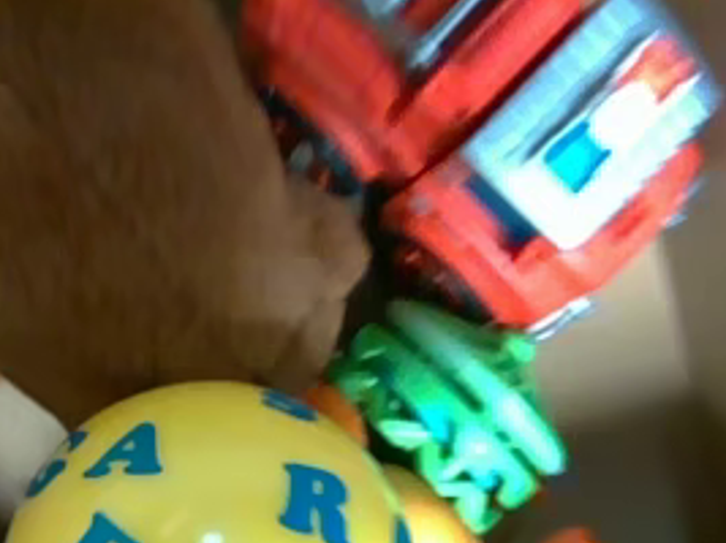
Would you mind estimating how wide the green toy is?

4.6cm

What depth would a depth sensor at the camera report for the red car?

15.6cm

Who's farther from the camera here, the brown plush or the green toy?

the green toy

